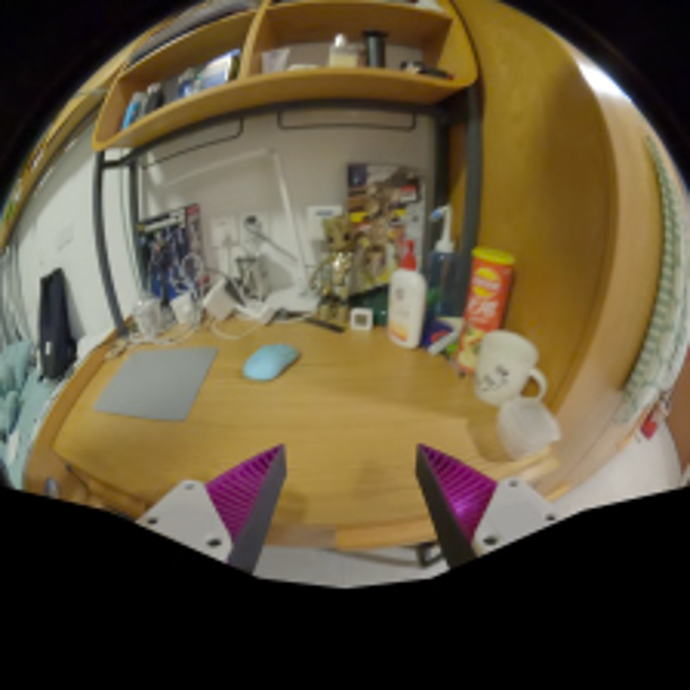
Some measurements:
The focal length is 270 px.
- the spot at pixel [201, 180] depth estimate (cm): 56
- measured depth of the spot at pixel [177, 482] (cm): 26
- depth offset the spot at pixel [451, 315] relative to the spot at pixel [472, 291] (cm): 21
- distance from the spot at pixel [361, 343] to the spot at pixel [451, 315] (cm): 24
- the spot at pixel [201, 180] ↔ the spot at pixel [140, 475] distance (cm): 72
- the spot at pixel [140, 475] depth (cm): 26
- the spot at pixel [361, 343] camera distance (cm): 54
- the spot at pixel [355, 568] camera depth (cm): 79
